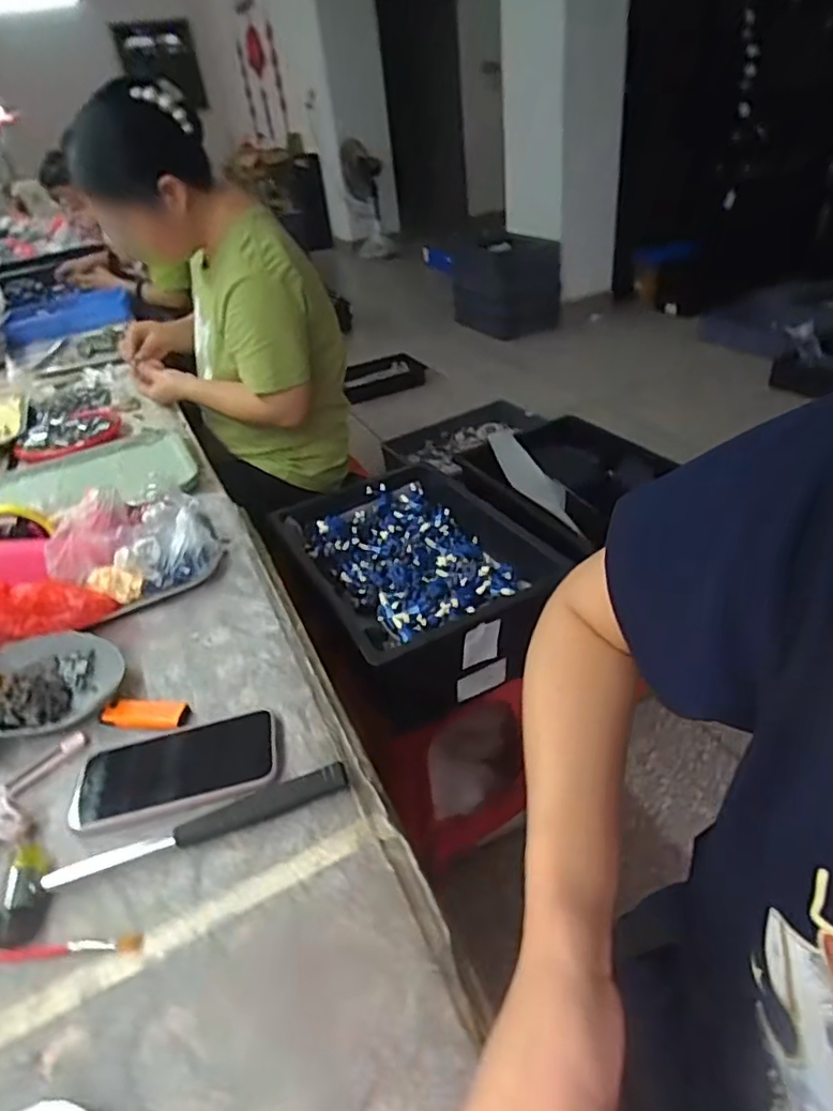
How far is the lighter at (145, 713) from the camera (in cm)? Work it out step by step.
Opposite edges: (101, 713), (189, 715)
Real span parallel to the image plane ~ 8.1 cm
Span in pixels = sqrt((189 - 101)**2 + (715 - 713)**2) = 88 px
Focal length ~ 630 px
Distance from the camera = focal length * real span / span in pixels = 630 * 8.1 / 88 = 58.0 cm
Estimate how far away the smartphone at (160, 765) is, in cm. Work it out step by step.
Opposite edges: (71, 801), (280, 745)
Real span parallel to the image plane ~ 17.8 cm
Span in pixels = sqrt((280 - 71)**2 + (801 - 745)**2) = 216 px
Distance from the camera = focal length * real span / span in pixels = 630 * 17.8 / 216 = 51.9 cm
